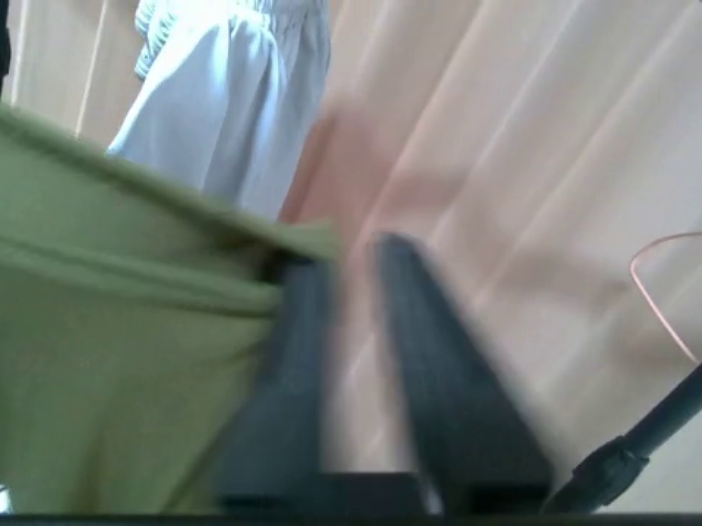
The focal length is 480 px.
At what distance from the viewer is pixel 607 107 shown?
1.622ft

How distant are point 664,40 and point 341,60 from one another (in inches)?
12.26

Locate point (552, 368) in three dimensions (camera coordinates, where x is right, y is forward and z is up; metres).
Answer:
(0.257, 0.629, -0.136)

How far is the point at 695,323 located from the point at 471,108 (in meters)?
0.354

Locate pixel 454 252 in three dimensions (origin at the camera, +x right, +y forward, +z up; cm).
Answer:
(12.6, 59.8, 1.3)

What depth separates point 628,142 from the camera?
0.502m

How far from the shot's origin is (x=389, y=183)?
0.580 m

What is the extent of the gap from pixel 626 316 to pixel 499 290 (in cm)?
14.5

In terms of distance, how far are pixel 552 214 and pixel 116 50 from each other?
1.911 feet

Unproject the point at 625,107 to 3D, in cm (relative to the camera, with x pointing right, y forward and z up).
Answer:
(27.2, 49.1, 15.5)

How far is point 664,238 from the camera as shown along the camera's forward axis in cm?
53.2

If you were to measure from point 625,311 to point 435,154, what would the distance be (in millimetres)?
289

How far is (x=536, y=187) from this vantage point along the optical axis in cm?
54.3

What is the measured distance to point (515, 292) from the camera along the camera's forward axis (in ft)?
1.967

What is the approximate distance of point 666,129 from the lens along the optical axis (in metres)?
0.490

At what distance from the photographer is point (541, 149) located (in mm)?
525

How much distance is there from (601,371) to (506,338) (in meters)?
0.120

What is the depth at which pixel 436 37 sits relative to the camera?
50.3cm
